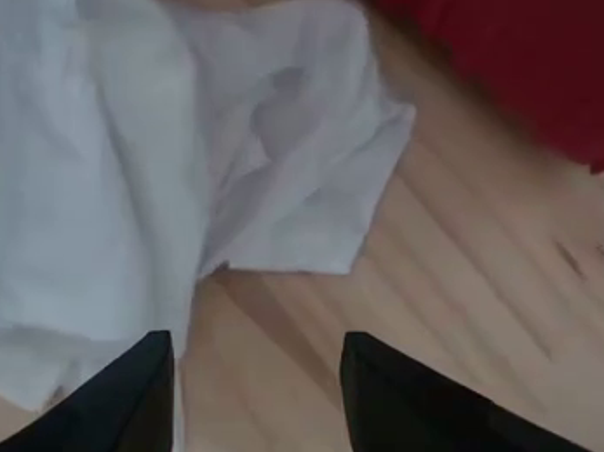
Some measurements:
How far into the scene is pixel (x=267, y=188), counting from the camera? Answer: Approximately 39.0 cm.
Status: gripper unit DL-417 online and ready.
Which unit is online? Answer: DL-417
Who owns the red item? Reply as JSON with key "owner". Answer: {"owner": "can't tell from the photo"}
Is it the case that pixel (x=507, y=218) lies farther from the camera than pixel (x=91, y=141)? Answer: Yes.
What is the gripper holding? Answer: Nothing that can be seen.
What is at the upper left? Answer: It is a crumpled piece of white cloth.
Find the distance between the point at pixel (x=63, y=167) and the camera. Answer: Approximately 26.0 cm.
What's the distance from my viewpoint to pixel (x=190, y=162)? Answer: Approximately 28.4 cm.
